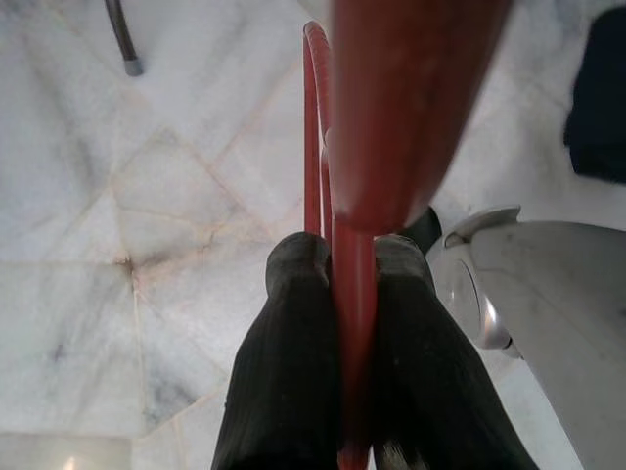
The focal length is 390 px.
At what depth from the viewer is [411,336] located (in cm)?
6.1

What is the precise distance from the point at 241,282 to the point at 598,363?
0.53 metres

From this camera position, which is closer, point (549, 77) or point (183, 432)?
point (549, 77)

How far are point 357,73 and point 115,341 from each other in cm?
71.0

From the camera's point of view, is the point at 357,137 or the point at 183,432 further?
the point at 183,432

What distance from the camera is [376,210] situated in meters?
0.07

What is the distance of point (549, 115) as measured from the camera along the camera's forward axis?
0.56m

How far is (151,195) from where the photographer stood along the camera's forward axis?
0.63 m

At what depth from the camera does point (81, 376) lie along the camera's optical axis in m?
0.67

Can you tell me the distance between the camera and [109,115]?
62.4cm

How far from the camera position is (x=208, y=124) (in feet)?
1.99

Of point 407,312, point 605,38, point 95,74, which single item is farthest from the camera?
point 95,74

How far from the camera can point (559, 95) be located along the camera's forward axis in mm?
557

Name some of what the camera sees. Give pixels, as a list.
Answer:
- red hanger (311, 127)

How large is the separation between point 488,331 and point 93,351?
2.113 ft

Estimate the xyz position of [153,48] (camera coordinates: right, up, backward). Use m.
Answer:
(-0.249, 0.297, -0.602)

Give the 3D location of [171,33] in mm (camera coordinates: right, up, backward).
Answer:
(-218, 317, -596)

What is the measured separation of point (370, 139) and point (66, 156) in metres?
0.71
